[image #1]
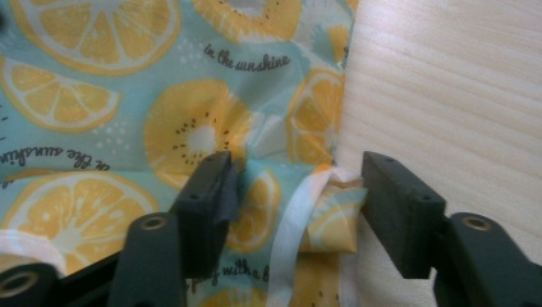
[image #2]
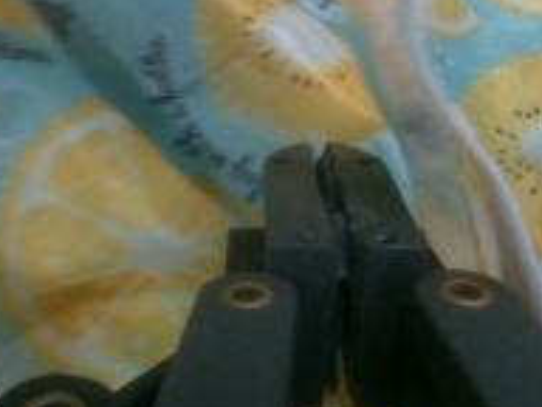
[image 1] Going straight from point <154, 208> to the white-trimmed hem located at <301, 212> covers 0.055 m.
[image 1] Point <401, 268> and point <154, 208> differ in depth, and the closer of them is point <401, 268>.
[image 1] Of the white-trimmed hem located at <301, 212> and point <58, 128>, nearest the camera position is the white-trimmed hem located at <301, 212>.
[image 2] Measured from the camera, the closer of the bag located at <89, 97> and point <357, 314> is point <357, 314>.
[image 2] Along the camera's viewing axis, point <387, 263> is 0.078 m out.
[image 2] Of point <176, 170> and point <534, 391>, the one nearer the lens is point <534, 391>.
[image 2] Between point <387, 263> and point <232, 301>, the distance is 0.021 m.
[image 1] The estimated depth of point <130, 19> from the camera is 0.141 m.
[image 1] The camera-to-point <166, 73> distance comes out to 0.135 m.
